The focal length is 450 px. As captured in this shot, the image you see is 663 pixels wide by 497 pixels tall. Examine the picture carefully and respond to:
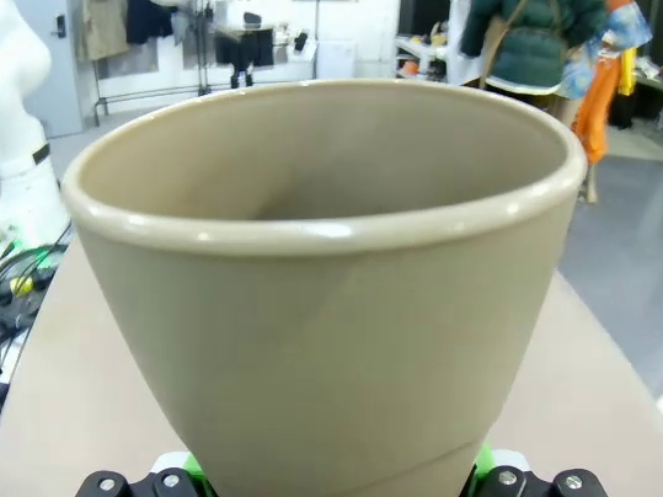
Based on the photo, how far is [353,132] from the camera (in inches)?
4.37

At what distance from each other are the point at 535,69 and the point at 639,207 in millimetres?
1707

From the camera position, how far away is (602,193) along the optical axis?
2.69 meters

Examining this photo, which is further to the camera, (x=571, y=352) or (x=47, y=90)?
(x=47, y=90)

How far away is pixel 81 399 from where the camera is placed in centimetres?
33.3

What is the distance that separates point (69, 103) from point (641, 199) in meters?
4.54

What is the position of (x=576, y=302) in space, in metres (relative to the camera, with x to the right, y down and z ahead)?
(0.279, 0.057, 0.454)

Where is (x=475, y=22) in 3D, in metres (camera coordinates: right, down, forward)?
(0.599, -0.961, 1.657)

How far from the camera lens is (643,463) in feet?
0.93

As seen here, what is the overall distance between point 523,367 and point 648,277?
2139 mm

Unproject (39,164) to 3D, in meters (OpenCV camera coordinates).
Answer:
(-0.521, -0.159, 0.673)

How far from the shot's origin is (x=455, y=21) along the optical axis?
189.0 cm

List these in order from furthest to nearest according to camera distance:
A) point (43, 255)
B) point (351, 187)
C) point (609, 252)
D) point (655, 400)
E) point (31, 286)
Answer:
1. point (609, 252)
2. point (655, 400)
3. point (43, 255)
4. point (31, 286)
5. point (351, 187)

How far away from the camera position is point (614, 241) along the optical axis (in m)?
2.18

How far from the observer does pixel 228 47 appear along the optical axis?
0.58m

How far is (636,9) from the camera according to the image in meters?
1.46

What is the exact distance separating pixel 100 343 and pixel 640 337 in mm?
1966

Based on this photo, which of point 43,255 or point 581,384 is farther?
point 43,255

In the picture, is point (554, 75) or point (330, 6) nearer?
point (554, 75)

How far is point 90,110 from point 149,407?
392.6 centimetres

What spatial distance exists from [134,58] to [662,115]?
5.64 metres

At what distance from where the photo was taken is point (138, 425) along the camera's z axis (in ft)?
1.04

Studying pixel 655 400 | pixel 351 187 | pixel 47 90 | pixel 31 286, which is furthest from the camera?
pixel 47 90
